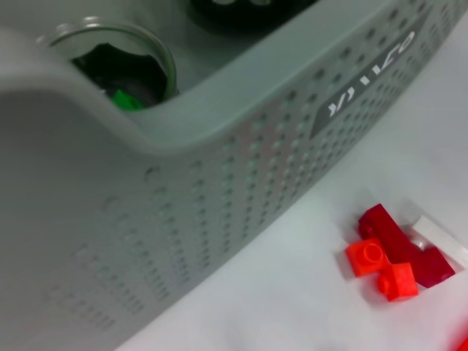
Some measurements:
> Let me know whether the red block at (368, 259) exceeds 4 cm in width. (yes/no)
no
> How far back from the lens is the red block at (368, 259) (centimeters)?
22 cm
